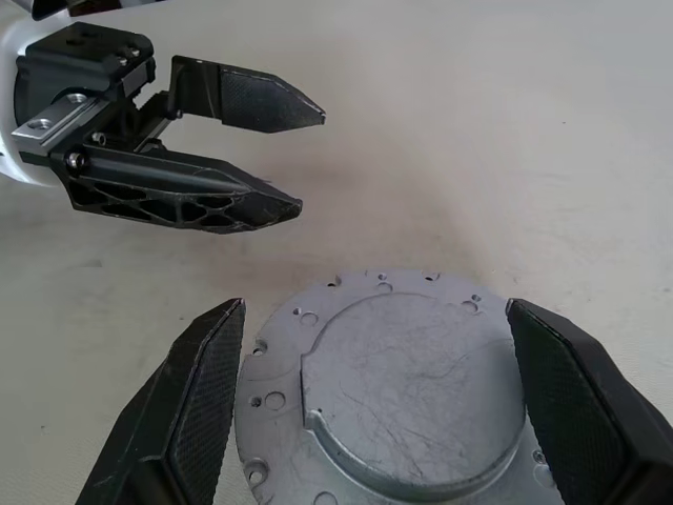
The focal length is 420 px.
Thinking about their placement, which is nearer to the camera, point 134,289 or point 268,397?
point 268,397

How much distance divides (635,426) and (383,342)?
49 millimetres

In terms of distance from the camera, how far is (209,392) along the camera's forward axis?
0.075m

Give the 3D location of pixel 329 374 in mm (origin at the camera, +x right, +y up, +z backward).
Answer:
(-1, -26, -90)

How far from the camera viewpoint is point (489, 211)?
202 millimetres

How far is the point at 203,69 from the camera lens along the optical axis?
183mm

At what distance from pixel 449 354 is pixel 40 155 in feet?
0.431

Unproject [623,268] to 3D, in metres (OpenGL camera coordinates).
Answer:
(0.124, -0.007, -0.174)

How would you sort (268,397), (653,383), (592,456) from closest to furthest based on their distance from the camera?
(592,456) < (268,397) < (653,383)

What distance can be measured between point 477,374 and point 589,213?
0.485 feet

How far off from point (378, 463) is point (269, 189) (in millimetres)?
91

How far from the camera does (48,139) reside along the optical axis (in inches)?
4.96

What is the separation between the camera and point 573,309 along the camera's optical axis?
0.163 m

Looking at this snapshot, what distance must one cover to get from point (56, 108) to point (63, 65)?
0.051ft

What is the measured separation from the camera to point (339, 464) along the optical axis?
80 mm

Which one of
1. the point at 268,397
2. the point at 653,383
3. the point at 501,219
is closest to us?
the point at 268,397

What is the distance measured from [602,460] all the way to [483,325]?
0.135ft

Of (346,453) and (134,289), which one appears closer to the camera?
(346,453)

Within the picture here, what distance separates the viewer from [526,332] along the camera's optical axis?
91 millimetres

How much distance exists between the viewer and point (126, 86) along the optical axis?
152 millimetres

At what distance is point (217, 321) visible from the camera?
0.286 feet

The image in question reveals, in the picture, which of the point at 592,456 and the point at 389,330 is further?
the point at 389,330

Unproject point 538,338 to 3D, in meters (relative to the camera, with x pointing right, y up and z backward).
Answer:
(0.043, -0.018, -0.086)
